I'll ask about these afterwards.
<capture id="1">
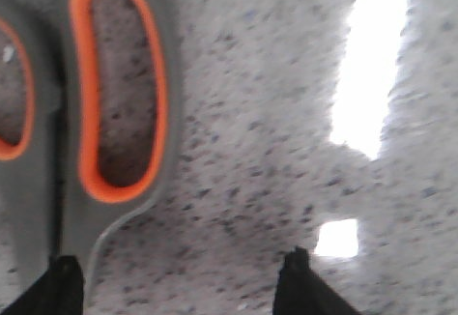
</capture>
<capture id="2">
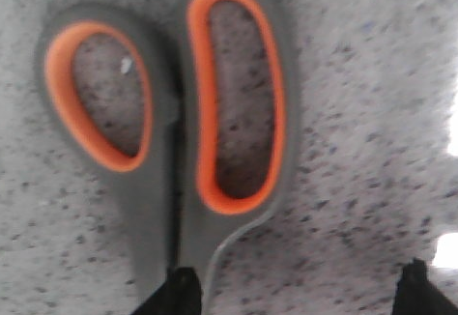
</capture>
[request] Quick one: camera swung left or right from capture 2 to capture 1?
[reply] right
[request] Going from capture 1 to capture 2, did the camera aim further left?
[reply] yes
